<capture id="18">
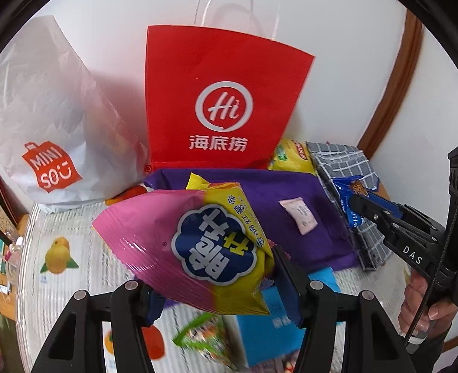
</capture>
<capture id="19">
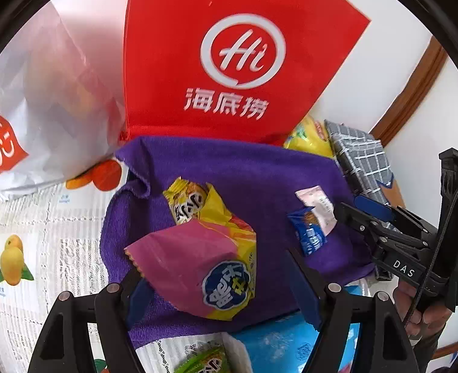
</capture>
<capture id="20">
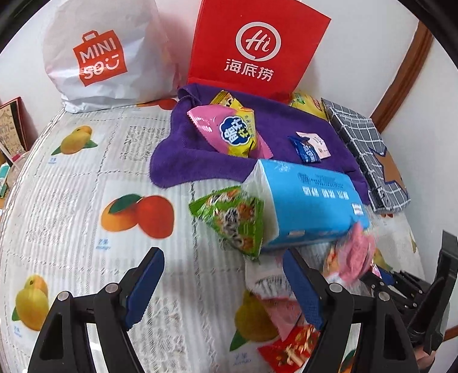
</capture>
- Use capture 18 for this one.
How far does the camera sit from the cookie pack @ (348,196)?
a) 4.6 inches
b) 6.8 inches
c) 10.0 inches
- b
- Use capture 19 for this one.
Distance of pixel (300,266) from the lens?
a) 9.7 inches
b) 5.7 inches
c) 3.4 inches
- c
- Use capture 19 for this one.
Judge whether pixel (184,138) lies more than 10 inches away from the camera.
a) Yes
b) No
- b
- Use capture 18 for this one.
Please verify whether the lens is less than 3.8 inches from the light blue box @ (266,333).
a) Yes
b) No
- b
